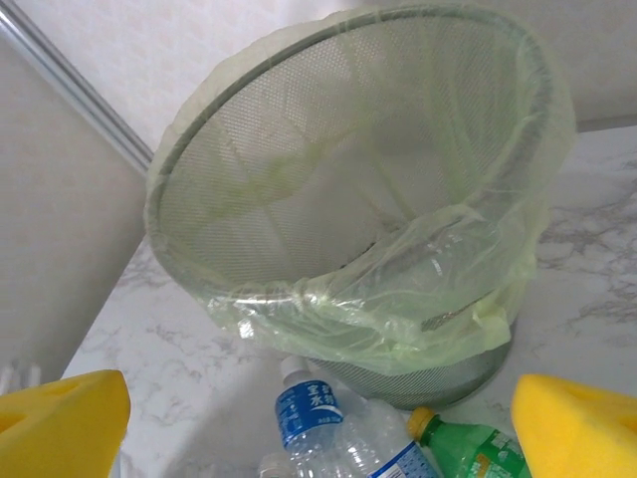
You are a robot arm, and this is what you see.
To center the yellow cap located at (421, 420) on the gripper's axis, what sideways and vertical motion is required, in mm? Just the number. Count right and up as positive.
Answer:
+88, -214
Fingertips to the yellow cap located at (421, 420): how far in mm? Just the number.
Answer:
292
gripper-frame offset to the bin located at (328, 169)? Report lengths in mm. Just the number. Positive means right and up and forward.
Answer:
+7, -33, +344
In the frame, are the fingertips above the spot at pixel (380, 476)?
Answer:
yes
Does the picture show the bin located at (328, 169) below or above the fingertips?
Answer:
above
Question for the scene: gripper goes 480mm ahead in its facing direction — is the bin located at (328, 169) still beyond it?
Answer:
no
